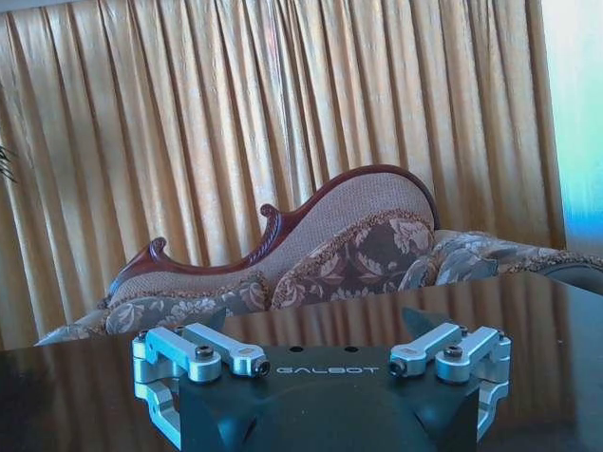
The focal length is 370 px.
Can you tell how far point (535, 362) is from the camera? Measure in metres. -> 0.356 m.
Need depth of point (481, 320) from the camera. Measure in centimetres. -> 46.8 cm.
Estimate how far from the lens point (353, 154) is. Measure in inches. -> 93.1 in.
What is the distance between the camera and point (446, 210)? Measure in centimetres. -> 237.9 cm.
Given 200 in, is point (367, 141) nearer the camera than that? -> Yes.
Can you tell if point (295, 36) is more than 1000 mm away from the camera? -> Yes.
